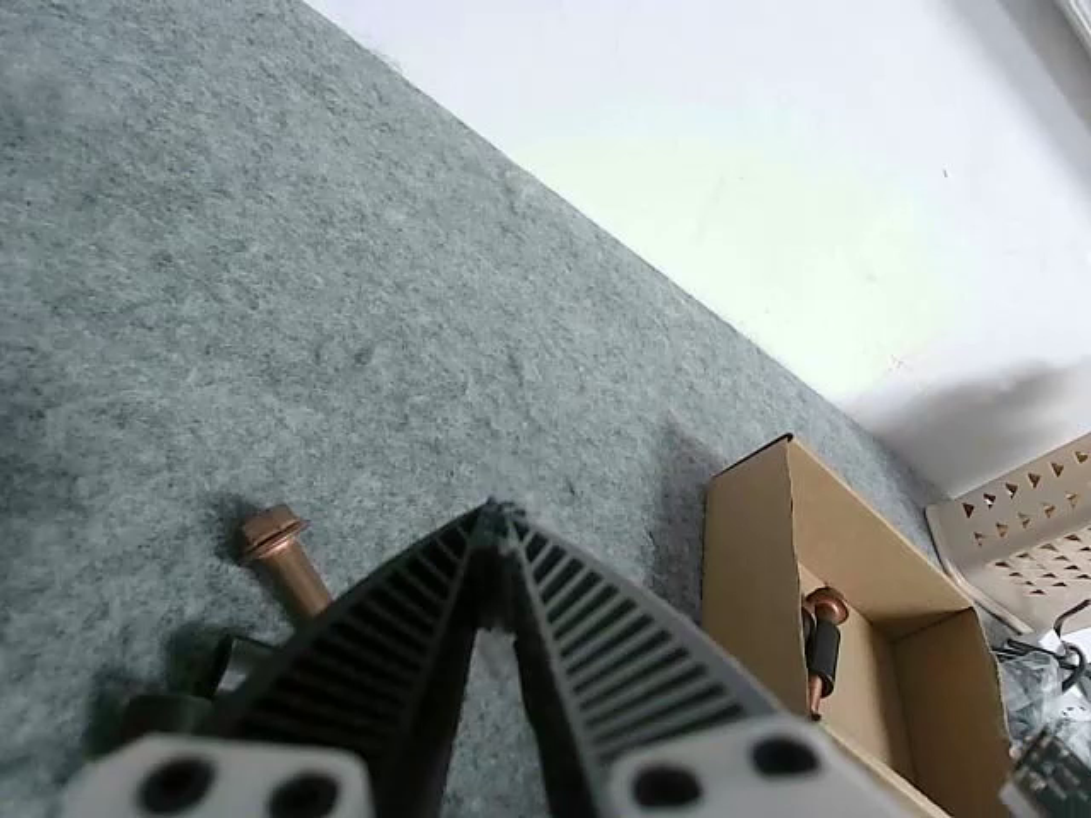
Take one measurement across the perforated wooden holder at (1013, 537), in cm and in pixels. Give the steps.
Actual span ≈ 10.9 cm
Edges: (1005, 474), (1065, 607)
Apparent span = √((1065 − 1005)² + (607 − 474)²) = 146 px
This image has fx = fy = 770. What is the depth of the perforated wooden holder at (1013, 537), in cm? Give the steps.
Depth = focal length × actual span / apparent span = 770 × 10.9 / 146 = 57.5 cm
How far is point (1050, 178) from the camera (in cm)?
44.7
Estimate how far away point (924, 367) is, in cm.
55.9
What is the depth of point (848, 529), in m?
0.38
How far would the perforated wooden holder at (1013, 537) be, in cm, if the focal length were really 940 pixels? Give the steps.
Depth = focal length × actual span / apparent span = 940 × 10.9 / 146 = 70.2 cm
